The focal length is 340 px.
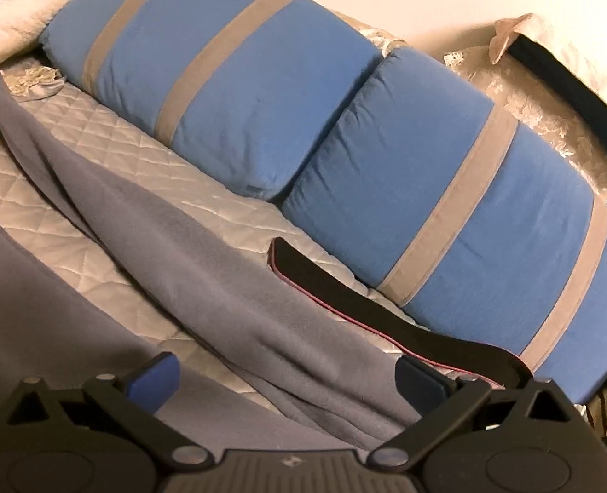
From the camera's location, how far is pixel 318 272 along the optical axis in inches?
14.81

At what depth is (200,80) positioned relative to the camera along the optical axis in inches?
16.81

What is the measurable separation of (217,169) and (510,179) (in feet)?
1.282

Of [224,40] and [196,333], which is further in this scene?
[224,40]

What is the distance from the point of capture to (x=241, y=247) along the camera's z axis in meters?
0.349

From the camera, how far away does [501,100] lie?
0.476 metres

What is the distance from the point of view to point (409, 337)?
36.5 cm

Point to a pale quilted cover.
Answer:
[78,145]

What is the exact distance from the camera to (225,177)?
1.466 feet

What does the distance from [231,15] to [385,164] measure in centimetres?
32.2

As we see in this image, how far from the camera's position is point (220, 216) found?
1.216 ft

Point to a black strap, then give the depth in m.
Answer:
[384, 318], 0.370 m

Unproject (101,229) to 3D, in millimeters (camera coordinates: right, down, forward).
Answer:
(-150, -16, 223)

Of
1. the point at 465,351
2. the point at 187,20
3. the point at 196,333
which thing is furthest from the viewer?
the point at 187,20

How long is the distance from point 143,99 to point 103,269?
349mm

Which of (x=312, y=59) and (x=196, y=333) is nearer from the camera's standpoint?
(x=196, y=333)

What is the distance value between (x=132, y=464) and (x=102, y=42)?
62.2 cm

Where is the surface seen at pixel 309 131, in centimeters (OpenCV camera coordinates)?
(0.9, -15.7, 44.5)

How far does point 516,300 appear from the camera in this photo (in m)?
0.378

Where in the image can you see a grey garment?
(209,277)
